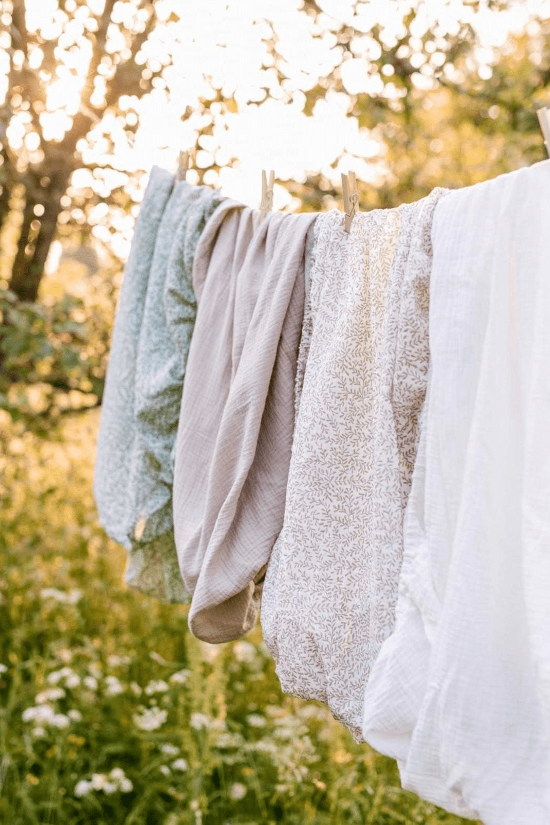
What distance separates the wooden clothespin @ (350, 199) from the camera?
[A] 137 cm [B] 296 cm [C] 1375 cm [D] 638 cm
=> [A] 137 cm
What is the real-world size of the wooden clothespin @ (350, 199) at its longest, in centimetres?
=> 7 cm
Straight-line distance, the wooden clothespin @ (350, 199) to the white wildflower @ (104, 783)?
[A] 164 cm [B] 107 cm
=> [B] 107 cm
